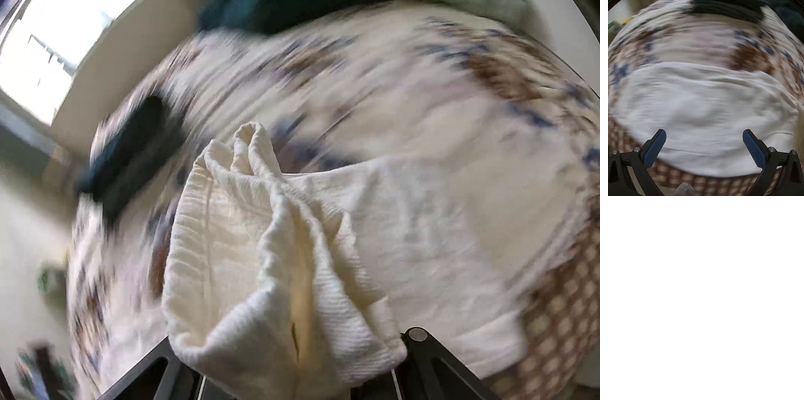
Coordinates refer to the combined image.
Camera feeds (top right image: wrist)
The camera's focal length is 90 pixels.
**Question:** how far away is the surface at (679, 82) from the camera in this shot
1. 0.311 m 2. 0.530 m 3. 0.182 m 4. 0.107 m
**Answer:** 3

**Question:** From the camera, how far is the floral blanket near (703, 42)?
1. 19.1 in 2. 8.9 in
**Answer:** 2

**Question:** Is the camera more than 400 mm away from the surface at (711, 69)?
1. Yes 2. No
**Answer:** 2

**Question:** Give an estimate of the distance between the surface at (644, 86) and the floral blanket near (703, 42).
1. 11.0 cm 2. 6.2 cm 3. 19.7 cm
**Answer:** 3

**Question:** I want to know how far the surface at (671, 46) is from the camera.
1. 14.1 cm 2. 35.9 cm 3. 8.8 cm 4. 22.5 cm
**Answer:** 4

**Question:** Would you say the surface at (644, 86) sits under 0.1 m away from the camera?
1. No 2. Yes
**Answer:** 1

